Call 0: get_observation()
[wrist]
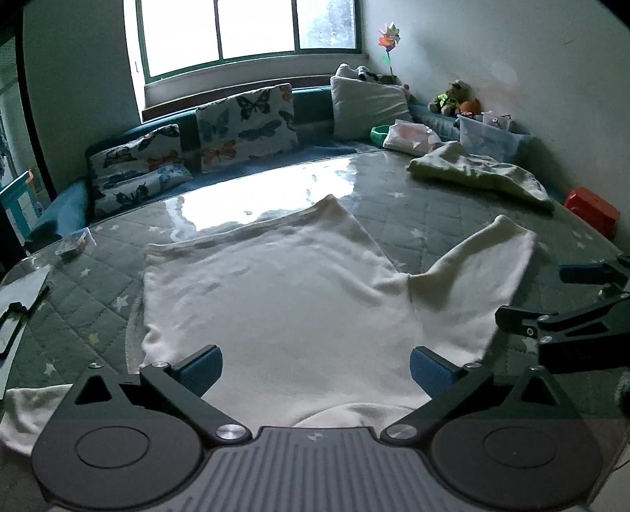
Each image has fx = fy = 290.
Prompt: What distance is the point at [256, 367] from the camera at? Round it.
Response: 23 centimeters.

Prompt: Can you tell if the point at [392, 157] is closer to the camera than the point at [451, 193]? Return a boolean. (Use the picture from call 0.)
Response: False

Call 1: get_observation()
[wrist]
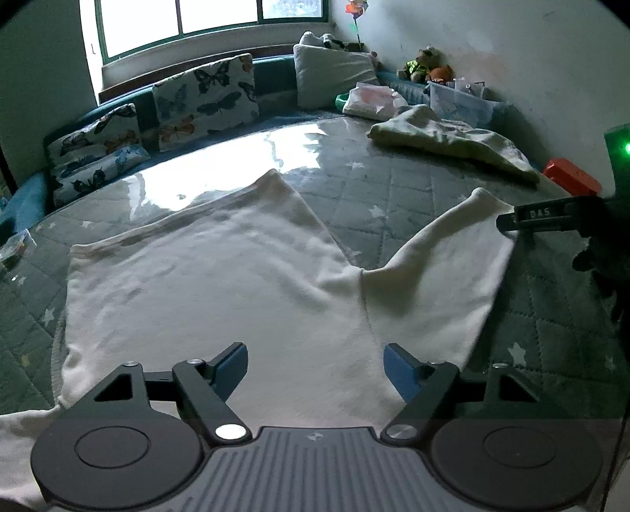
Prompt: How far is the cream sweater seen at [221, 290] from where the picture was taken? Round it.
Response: 24 centimeters.

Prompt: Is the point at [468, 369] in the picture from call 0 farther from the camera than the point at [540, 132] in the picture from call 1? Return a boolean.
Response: False

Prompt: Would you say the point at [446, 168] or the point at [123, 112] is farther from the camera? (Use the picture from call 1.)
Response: The point at [123, 112].

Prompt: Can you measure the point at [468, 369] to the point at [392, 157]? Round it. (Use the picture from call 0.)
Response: 59 centimeters.

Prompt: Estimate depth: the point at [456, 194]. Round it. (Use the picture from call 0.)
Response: 45 centimeters.

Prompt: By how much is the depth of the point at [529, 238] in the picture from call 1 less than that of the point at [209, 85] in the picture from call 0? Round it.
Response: 160 centimeters.

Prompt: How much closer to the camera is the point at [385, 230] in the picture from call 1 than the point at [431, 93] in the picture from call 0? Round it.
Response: 149 centimeters.

